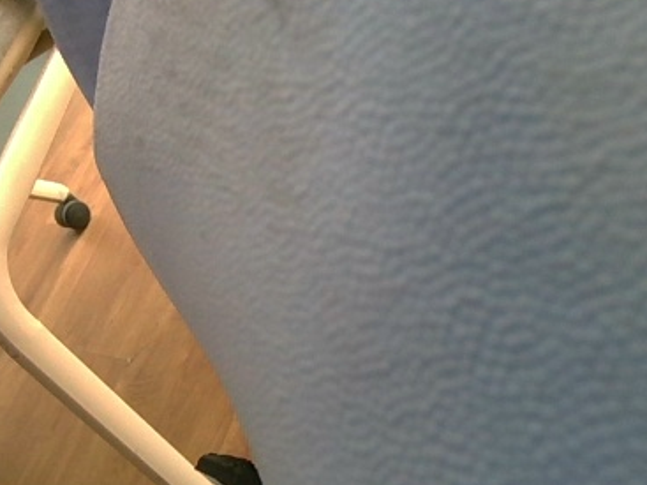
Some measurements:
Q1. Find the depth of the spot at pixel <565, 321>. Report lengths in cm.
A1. I'd estimate 8.3 cm.

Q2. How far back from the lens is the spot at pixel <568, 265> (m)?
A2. It's about 0.084 m away.

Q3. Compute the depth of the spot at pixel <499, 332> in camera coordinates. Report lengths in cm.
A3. I'd say 8.8 cm.

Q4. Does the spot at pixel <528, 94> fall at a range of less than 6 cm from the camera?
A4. no

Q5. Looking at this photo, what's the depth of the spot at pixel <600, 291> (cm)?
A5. Depth: 8.2 cm.

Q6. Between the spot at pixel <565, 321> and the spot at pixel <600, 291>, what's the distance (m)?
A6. Around 0.005 m, point to point.

